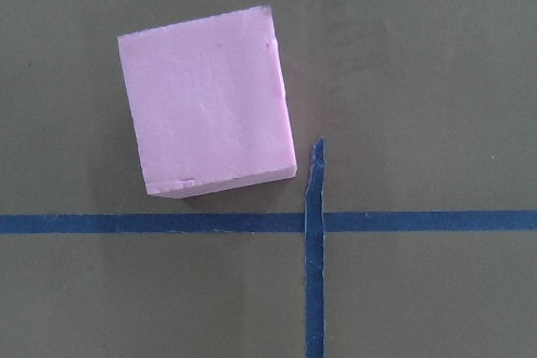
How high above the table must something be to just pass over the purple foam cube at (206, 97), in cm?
About 6.0 centimeters
